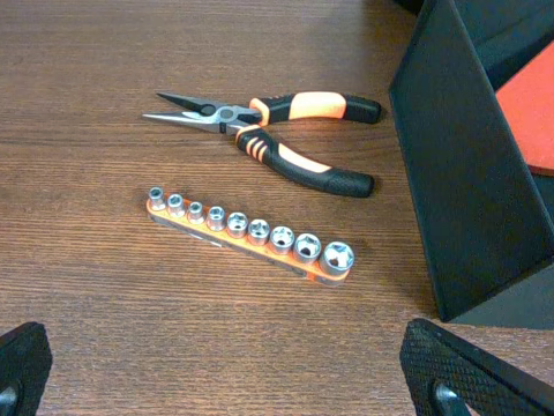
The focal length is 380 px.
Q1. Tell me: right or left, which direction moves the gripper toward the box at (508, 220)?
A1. Right.

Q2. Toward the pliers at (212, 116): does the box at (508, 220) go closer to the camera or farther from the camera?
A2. Farther.

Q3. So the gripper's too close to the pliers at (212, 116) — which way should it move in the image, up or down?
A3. Down.

